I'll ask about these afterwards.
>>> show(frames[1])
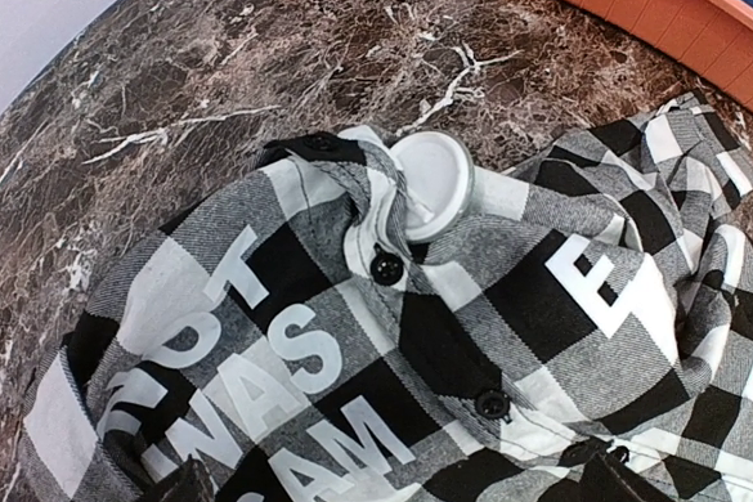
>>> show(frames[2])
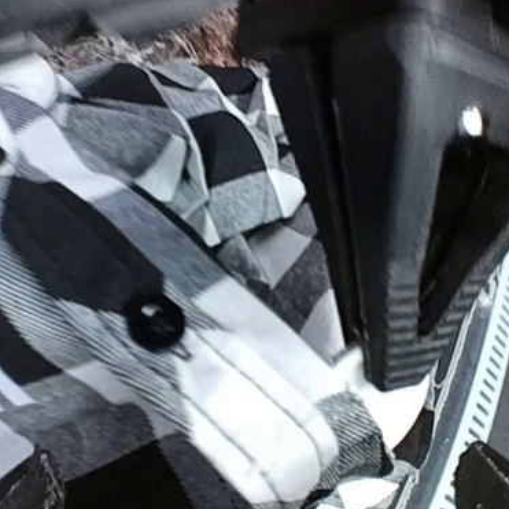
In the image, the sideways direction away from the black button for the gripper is right.
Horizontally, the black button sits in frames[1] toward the right.
